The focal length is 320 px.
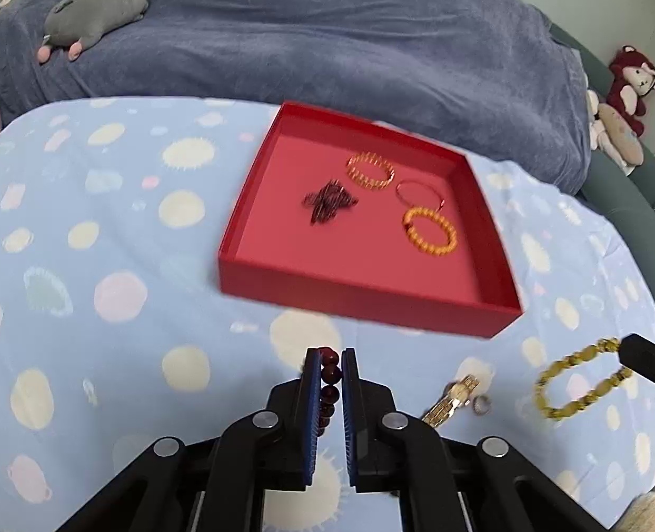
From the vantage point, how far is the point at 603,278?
395mm

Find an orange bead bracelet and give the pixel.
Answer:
[429,231]

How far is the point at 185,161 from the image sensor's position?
31.8 cm

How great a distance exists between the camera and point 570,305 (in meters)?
0.330

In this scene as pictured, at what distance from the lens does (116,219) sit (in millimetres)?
252

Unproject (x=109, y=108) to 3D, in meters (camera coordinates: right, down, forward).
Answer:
(-0.325, -0.238, 0.361)

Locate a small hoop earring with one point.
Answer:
(481, 406)

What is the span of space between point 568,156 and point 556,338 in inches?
41.59

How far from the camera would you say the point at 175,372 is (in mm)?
193

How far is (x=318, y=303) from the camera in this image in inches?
9.22

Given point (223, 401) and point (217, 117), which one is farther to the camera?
point (217, 117)

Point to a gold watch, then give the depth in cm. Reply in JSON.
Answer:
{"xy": [450, 400], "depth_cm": 22.2}

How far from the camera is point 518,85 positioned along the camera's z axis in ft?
3.273

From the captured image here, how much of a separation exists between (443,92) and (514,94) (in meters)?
0.444

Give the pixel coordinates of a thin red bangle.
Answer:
(416, 190)

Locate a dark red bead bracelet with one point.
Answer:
(329, 383)

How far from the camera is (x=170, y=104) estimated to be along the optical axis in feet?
1.274

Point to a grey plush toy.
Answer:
(92,16)

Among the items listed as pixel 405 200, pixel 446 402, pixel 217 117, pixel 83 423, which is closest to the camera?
pixel 83 423

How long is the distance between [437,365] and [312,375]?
0.570 ft

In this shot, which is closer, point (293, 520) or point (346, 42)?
point (293, 520)

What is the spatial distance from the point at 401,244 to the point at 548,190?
1.382ft

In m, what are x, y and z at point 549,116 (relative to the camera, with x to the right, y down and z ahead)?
(0.899, -0.614, 0.984)
